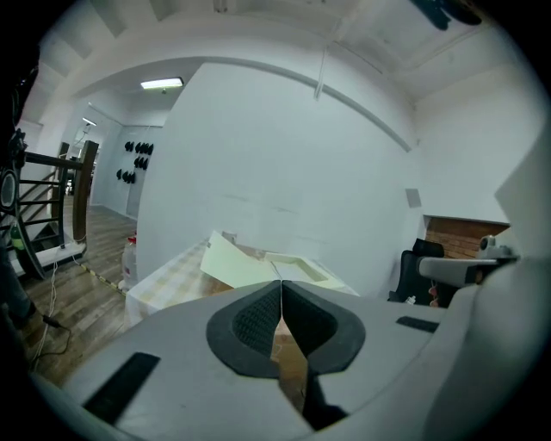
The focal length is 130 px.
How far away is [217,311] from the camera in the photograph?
0.06 metres

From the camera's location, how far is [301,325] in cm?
7.8

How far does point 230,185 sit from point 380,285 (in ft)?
5.57

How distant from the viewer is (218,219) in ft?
2.49

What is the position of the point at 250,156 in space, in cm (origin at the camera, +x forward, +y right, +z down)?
(75.6, -16.9, -39.5)

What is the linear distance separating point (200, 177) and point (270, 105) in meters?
0.69

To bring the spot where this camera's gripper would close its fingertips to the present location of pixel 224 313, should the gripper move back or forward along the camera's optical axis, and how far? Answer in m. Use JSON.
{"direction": "back", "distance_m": 0.049}

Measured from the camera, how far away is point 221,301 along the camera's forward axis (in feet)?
0.24

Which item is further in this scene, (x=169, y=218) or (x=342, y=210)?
(x=342, y=210)

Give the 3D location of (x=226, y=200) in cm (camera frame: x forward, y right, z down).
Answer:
(75.9, -30.8, -11.7)

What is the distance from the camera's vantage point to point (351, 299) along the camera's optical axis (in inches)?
2.58

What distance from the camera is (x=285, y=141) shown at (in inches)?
30.80

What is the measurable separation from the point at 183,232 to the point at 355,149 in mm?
1400

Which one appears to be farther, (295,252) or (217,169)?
(295,252)

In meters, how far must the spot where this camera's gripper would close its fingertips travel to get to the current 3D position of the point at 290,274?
0.51

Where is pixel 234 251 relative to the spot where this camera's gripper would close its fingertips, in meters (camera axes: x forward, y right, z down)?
(0.404, -0.184, 0.082)

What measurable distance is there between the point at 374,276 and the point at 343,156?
45.33 inches

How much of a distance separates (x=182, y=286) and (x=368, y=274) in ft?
4.54

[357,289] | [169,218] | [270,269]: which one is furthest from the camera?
[357,289]

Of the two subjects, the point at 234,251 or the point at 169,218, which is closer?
the point at 234,251

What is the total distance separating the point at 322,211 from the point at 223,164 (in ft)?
2.35

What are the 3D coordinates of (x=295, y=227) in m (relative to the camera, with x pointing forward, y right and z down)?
(0.848, 0.122, 0.056)

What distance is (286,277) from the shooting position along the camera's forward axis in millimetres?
530

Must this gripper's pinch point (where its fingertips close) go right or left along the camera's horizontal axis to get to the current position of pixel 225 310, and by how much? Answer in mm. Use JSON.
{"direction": "left", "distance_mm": 38}

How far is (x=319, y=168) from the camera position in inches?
33.04

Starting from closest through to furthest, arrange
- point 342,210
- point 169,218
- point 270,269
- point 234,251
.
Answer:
point 234,251, point 270,269, point 169,218, point 342,210

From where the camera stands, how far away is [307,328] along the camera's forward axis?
0.235 ft
